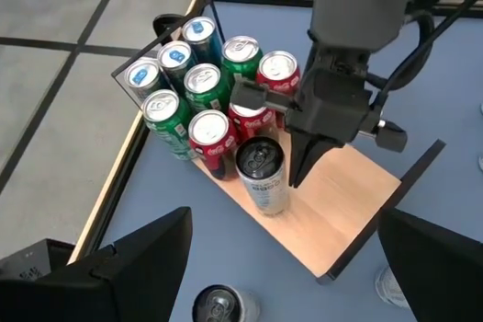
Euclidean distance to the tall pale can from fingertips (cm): 22.5
